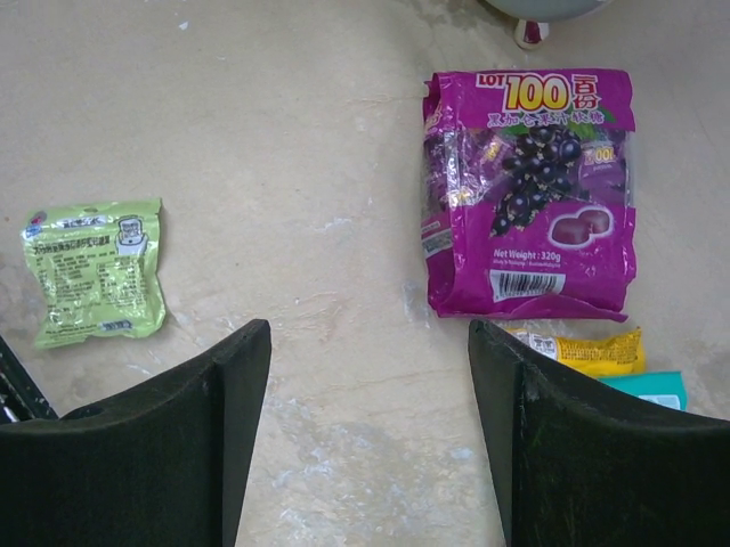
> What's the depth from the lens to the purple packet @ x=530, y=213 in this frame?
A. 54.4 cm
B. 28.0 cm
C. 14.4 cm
B
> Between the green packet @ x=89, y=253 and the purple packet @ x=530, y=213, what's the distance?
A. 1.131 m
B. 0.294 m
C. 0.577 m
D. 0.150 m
B
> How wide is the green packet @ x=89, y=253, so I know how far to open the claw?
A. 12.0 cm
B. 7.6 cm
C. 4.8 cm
B
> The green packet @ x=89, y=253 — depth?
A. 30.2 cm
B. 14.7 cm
A
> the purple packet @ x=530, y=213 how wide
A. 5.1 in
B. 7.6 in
A
